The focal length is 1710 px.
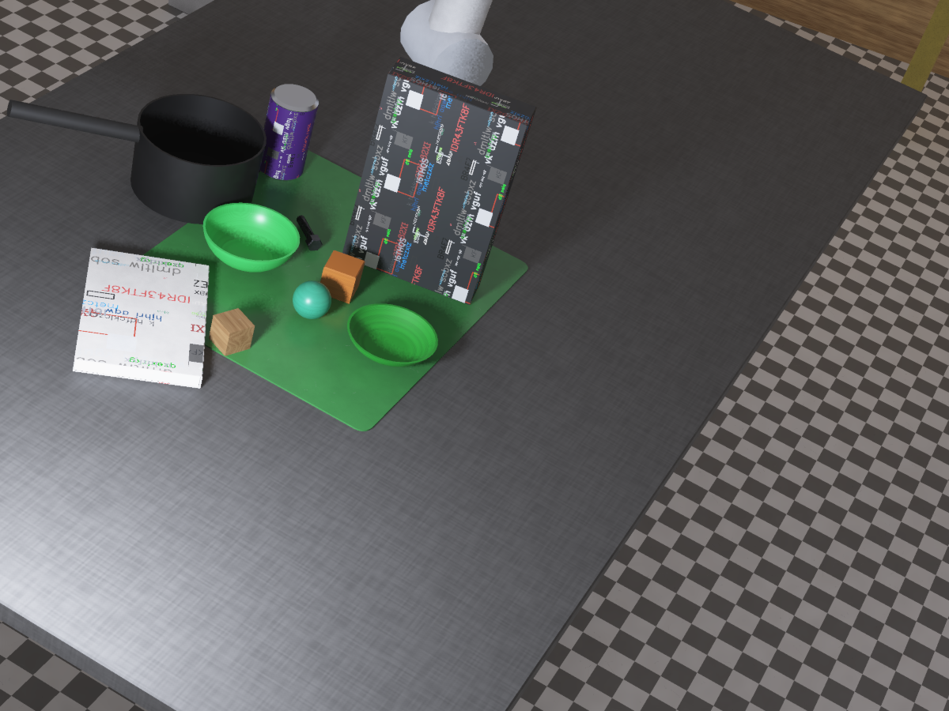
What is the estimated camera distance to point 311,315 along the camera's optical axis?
2.140m

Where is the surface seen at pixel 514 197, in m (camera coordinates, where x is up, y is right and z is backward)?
(0.232, 0.058, -2.505)

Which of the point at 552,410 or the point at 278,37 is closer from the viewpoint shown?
the point at 552,410

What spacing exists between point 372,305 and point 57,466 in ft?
1.595

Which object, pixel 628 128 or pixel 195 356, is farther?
pixel 628 128

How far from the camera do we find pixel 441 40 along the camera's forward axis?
244.1cm

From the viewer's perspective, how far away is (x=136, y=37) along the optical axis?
4.363m

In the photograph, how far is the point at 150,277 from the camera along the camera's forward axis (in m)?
2.116

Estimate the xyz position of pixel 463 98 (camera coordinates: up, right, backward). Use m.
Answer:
(0.317, -0.013, -2.107)

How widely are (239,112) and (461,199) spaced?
360 millimetres

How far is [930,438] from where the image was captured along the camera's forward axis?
153.49 inches

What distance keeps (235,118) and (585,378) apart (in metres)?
0.598

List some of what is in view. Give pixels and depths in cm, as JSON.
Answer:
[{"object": "block", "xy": [231, 332], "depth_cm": 204.7}]

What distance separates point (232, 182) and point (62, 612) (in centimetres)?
71.9

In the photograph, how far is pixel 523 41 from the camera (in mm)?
2884

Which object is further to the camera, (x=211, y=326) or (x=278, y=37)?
(x=278, y=37)

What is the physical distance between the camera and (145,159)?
2222 millimetres

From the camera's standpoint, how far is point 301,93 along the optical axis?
7.669ft
